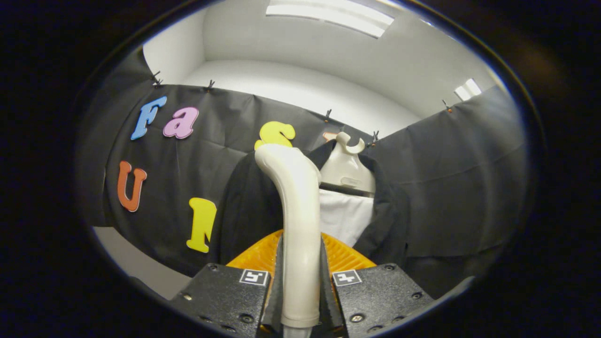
Could you tell me how far apart the surface at (304, 264) and the white shirt at pixel (345, 215) really are? No need to be exact. Answer: 164 millimeters
how far the surface at (422, 176) from the surface at (417, 243)
No need to be exact. Answer: 323 millimeters
Could you check which is nearer to the camera, the white shirt at pixel (345, 215) or the surface at (417, 243)? Answer: the white shirt at pixel (345, 215)
depth check: the surface at (387, 170) vs the surface at (188, 190), which is farther Answer: the surface at (387, 170)
How far does the camera sit from the surface at (337, 212)? No need to be exact. Answer: 237 millimeters
If you stretched a string from the surface at (337, 212) straight to the surface at (188, 190), how long would it be? No need to be exact. Answer: 638 millimeters
How far from the surface at (387, 170) is the surface at (245, 72)? No need to be exact. Answer: 1241 millimeters
